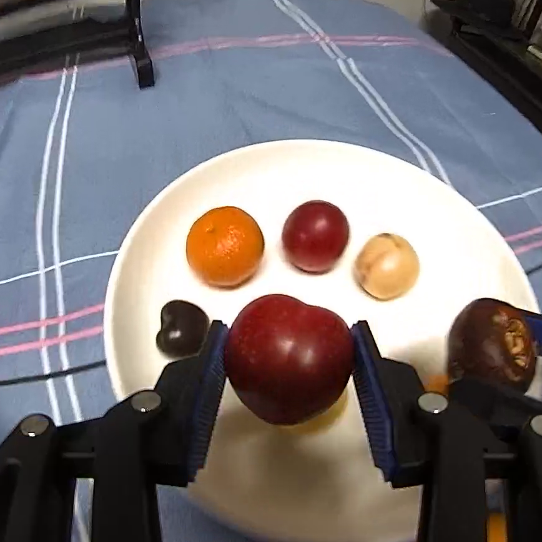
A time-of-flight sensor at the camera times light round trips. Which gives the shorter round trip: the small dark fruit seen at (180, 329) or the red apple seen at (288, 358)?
the red apple

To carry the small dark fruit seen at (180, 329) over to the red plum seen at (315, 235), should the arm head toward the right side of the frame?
yes

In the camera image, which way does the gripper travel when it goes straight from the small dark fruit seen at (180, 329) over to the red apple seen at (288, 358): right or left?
right

